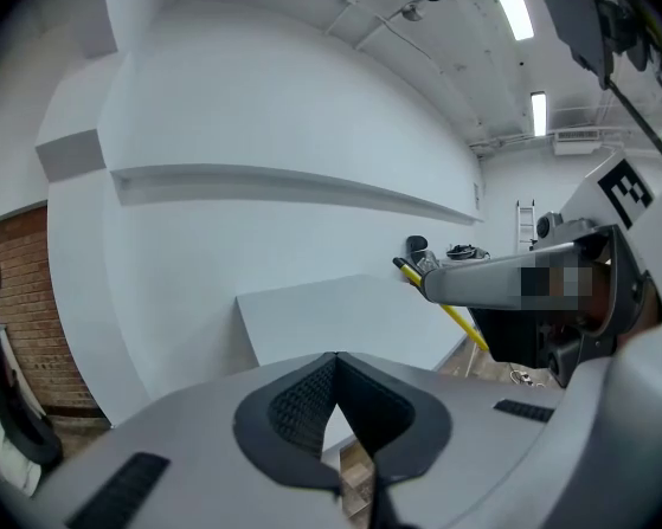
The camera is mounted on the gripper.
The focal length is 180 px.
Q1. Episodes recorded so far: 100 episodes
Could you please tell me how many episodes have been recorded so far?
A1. So far, 100 episodes have been recorded.

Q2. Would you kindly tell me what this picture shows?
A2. A dark-fingered gripper is seen from its own camera in a white-walled room, with robotic equipment and a long yellow object on the right.

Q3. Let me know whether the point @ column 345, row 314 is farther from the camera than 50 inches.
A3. Nope.

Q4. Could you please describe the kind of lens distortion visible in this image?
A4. Wide-angle, fisheye-like curving

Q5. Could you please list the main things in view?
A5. Gripper, white walls, ceiling lights, brick wall, yellow object, robotic equipment, black-and-white marker

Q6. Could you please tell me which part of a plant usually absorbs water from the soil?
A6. The roots usually absorb water from the soil.

